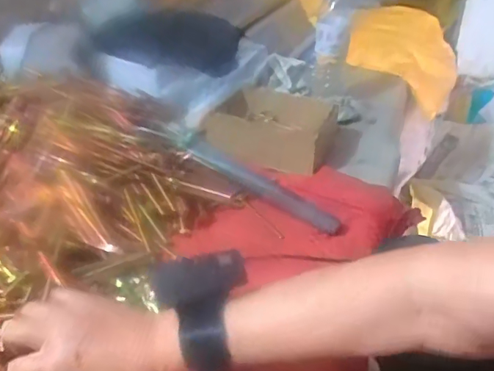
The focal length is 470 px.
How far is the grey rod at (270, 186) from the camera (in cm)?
61.6
